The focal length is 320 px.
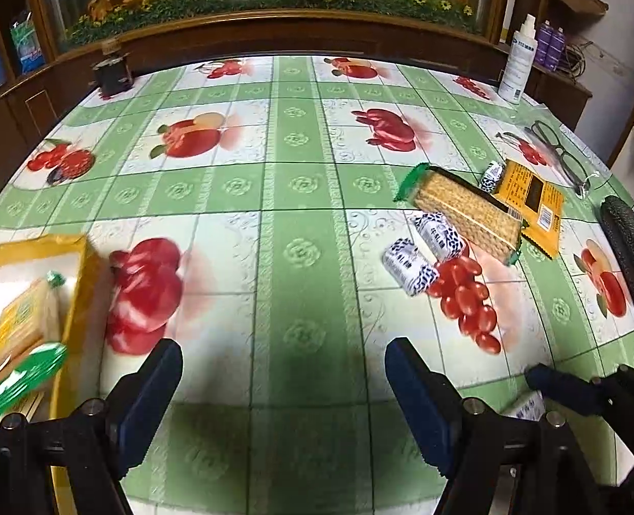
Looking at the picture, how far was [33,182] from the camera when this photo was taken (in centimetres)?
23.8

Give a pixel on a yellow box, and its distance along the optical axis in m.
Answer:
(87, 260), 0.142 m

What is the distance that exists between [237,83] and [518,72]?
46.3 centimetres

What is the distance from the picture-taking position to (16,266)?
5.85 inches

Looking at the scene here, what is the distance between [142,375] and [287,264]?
0.126 metres

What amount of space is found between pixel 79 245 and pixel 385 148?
0.269 m

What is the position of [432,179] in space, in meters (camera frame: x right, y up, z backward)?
(0.092, 0.060, -0.231)

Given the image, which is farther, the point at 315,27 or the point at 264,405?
the point at 315,27

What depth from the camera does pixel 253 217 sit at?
221 mm

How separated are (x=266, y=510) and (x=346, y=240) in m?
0.171

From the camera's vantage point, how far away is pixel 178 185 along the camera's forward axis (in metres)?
0.239

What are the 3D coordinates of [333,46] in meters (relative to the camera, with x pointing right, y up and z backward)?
(0.082, 0.764, -0.963)

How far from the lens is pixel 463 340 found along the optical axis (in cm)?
17.3

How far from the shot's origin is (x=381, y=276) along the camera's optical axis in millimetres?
198

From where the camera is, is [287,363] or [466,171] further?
[466,171]

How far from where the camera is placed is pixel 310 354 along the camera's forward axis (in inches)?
6.47

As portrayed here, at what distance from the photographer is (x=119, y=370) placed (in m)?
0.146

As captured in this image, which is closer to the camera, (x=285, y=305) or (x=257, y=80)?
(x=285, y=305)
